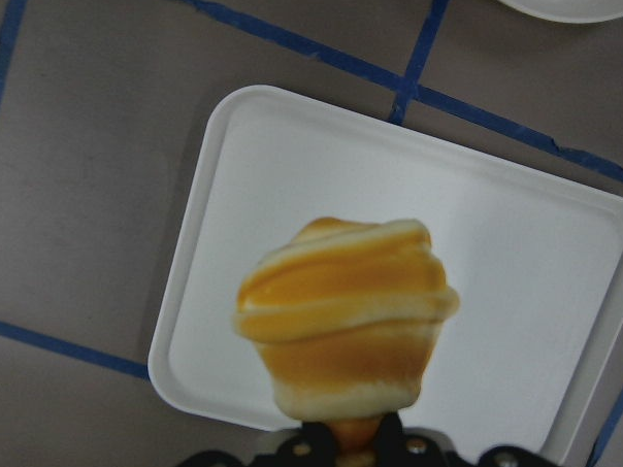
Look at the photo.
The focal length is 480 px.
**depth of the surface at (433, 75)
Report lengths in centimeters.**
33.7 centimeters from the camera.

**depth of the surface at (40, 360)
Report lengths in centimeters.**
35.8 centimeters from the camera.

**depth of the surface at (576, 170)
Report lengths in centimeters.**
35.4 centimeters from the camera.

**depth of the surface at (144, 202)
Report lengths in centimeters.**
34.2 centimeters from the camera.

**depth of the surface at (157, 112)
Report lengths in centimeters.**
33.1 centimeters from the camera.

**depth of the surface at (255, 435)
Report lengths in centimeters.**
37.8 centimeters from the camera.

